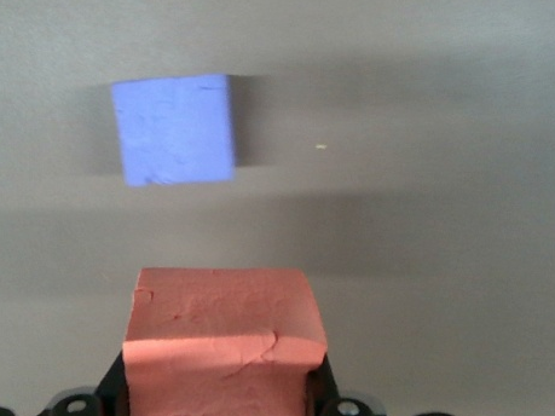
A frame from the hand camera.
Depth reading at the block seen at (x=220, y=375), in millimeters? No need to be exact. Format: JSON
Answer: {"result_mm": 136}
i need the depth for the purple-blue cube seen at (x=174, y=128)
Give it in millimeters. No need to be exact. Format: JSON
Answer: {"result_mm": 254}
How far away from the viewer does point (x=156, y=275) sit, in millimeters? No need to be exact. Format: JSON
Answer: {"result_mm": 172}
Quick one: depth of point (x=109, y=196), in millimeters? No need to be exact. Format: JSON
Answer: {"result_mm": 321}
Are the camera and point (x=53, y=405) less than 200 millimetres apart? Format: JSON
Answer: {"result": true}
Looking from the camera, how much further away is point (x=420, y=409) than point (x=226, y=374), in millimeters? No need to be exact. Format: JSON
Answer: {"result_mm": 254}
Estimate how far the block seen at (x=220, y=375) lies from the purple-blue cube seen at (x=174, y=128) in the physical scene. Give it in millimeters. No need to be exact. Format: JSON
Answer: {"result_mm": 155}
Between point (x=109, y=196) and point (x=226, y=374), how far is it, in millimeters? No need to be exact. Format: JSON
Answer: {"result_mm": 219}
